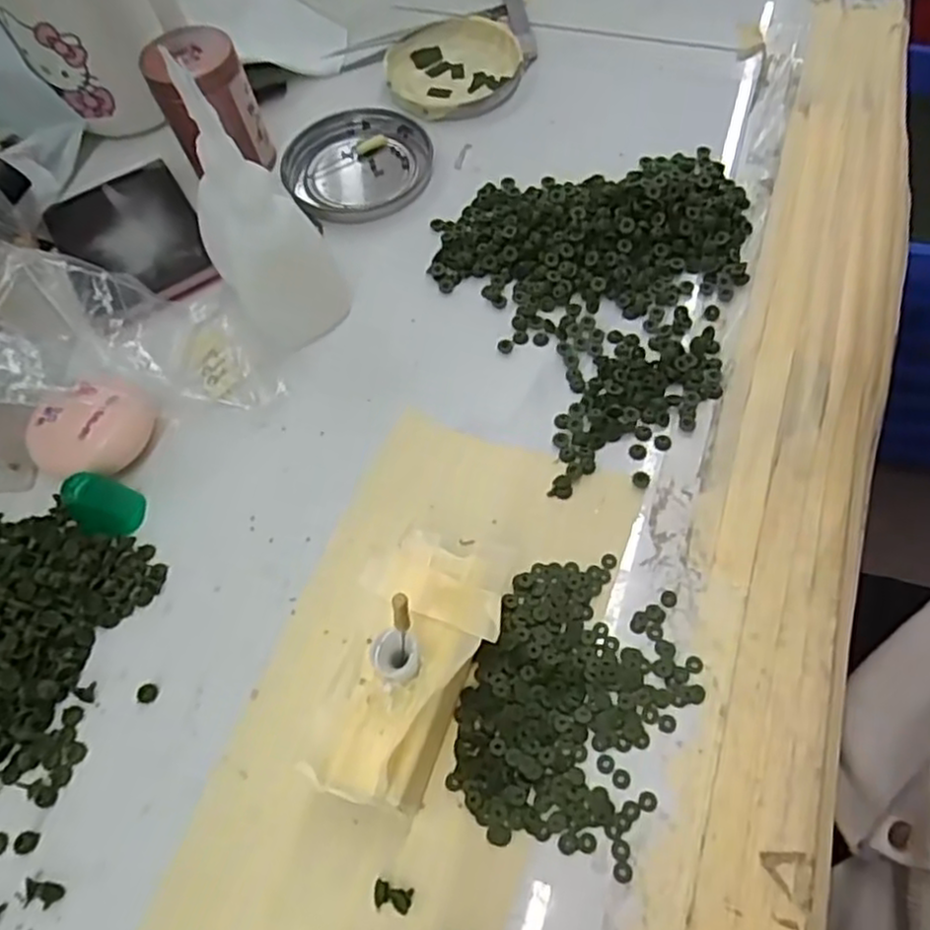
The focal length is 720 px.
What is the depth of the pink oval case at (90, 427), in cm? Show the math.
Edges: (25, 431), (155, 431)
Physical size ≈ 5.4 cm
Size in pixels = 155 - 25 = 130 px
Depth = focal length × physical size / size in pixels = 720 × 5.4 / 130 = 29.9 cm
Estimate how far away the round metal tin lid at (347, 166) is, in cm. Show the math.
Edges: (279, 166), (433, 166)
Physical size ≈ 8.3 cm
Size in pixels = 433 - 279 = 154 px
Depth = focal length × physical size / size in pixels = 720 × 8.3 / 154 = 38.8 cm
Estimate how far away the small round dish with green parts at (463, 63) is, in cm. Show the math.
Edges: (384, 65), (526, 65)
Physical size ≈ 8.3 cm
Size in pixels = 526 - 384 = 142 px
Depth = focal length × physical size / size in pixels = 720 × 8.3 / 142 = 42.1 cm
